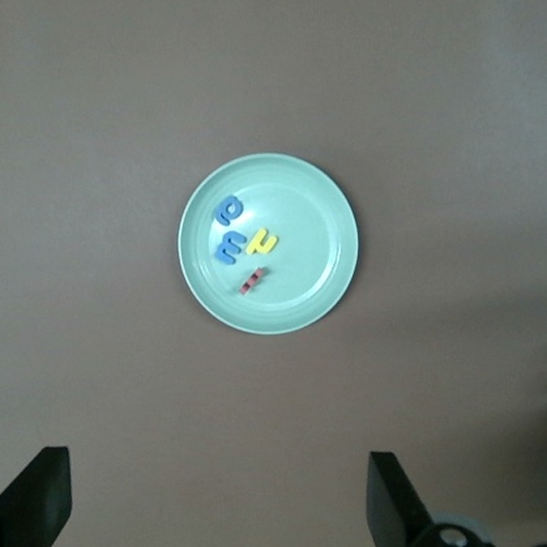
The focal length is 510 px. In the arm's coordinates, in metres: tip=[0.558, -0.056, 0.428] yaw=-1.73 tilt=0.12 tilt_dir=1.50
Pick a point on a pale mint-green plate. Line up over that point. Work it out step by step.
Pale mint-green plate: at (290, 200)
Going straight down, the gripper lands at: (287, 302)
Error right in the picture ≈ 0.006 m
Error up in the picture ≈ 0.115 m
Picture right, in the arm's axes = (cos(yaw), sin(yaw)) = (cos(-1.73), sin(-1.73)) = (-0.159, -0.987)
Picture up, in the arm's axes = (-sin(yaw), cos(yaw)) = (0.987, -0.159)
Move = error right × picture right + error up × picture up = 0.006 × (-0.159, -0.987) + 0.115 × (0.987, -0.159) = (0.113, -0.024) m
New position = tip + move = (0.558, -0.056) + (0.113, -0.024) = (0.671, -0.080) m
Length of the move = √(0.113² + (-0.024)²) = 0.116 m
Lined up already (within 0.02 m)? 0.116 ≥ 0.02, so no
